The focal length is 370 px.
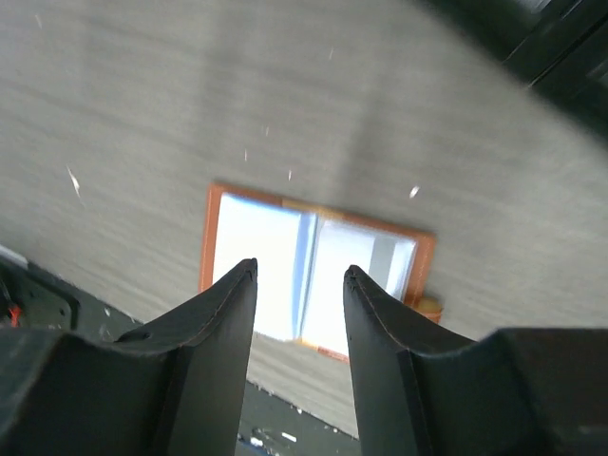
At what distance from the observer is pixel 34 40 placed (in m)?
0.290

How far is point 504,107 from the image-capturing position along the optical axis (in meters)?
0.196

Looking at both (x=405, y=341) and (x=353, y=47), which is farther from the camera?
(x=353, y=47)

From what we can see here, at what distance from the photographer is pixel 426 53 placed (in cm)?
20.2

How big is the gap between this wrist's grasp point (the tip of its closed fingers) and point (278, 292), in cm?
12.1

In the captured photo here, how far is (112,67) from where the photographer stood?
0.272 m

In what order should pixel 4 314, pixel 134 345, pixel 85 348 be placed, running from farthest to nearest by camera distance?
pixel 4 314, pixel 134 345, pixel 85 348

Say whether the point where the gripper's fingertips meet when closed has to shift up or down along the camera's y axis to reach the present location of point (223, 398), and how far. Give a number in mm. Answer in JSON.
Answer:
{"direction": "down", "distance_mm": 24}

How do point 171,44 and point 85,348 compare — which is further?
point 171,44

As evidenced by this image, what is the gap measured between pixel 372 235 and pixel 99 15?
0.249m

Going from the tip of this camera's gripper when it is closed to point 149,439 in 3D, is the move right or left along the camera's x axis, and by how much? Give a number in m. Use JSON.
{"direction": "left", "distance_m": 0.021}

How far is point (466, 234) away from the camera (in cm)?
21.7

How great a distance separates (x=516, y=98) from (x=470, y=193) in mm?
54

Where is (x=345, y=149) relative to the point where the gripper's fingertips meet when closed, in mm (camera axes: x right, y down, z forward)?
(27, -66, 80)

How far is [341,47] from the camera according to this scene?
0.216 meters

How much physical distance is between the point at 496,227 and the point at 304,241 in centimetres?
11.6

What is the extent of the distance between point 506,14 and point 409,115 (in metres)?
0.069

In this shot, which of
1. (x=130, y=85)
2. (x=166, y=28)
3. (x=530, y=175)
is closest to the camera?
(x=530, y=175)

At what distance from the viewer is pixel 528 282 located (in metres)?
0.212

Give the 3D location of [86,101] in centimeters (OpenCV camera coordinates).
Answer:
(-17.0, -9.9, 28.7)

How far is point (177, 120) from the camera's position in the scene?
26.4 cm

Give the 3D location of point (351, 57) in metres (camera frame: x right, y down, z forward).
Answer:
(0.027, -0.099, 0.215)

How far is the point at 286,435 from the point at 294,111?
9.94 inches

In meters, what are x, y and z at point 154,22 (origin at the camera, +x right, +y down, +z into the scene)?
(-0.103, -0.140, 0.252)

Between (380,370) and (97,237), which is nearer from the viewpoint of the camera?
(380,370)

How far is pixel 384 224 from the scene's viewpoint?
231 mm

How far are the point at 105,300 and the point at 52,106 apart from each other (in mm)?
170
